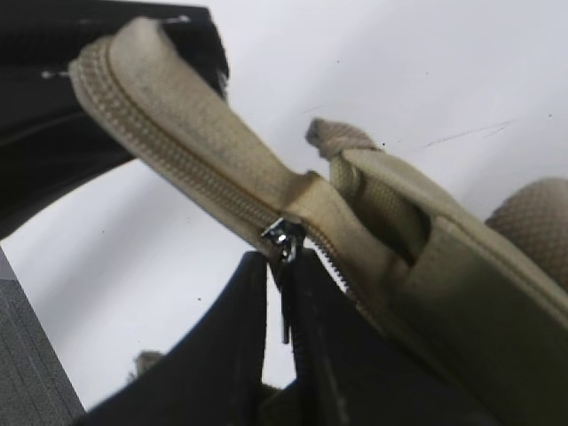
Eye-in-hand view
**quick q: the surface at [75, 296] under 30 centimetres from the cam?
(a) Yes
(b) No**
b

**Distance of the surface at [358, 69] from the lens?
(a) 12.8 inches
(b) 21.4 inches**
a

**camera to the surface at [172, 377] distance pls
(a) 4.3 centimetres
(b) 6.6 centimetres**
b

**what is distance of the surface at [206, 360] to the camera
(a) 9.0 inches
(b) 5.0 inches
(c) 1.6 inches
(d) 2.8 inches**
d

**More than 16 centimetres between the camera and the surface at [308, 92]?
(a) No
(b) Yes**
b

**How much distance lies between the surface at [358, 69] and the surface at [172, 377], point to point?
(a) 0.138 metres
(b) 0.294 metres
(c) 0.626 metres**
b

